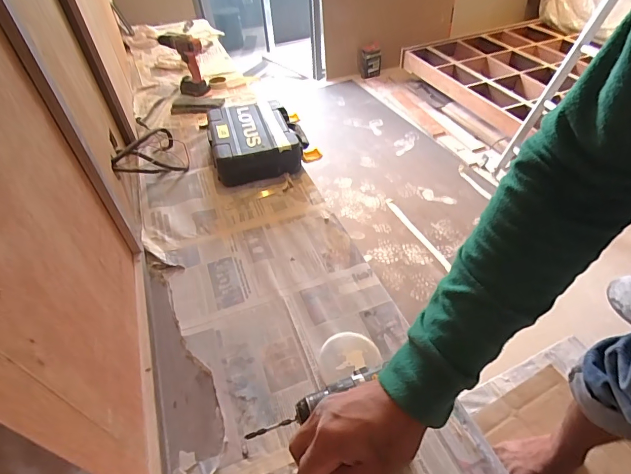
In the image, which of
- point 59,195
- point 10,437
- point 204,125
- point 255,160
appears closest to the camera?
point 10,437

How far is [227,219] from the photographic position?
3.361 ft

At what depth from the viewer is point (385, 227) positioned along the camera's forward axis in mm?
2061

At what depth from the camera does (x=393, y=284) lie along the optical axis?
5.839ft

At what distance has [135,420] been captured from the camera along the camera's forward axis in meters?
0.585

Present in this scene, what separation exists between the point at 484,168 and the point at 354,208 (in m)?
0.821

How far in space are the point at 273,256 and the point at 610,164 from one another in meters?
0.750

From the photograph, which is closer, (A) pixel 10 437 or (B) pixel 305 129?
(A) pixel 10 437

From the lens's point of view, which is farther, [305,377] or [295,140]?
[295,140]

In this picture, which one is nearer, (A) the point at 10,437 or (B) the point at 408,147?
(A) the point at 10,437

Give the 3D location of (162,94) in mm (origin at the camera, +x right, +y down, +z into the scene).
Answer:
(-636, -590, 1581)

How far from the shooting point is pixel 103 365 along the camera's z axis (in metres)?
0.535

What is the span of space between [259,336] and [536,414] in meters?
0.671

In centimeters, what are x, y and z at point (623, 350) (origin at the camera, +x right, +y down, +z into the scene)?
(44.2, 16.3, 54.6)

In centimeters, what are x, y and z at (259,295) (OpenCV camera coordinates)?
(-12.4, 13.0, 84.9)

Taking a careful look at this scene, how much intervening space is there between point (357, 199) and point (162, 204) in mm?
1348

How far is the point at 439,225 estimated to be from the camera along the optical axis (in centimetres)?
203.6

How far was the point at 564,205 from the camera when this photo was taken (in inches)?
11.27

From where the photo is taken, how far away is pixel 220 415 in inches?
26.43

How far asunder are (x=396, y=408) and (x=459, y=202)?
78.06 inches

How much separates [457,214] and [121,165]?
1658 millimetres

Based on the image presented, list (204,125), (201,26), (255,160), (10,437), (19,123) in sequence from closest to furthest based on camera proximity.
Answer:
(10,437), (19,123), (255,160), (204,125), (201,26)

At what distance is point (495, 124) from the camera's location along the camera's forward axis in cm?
232.6
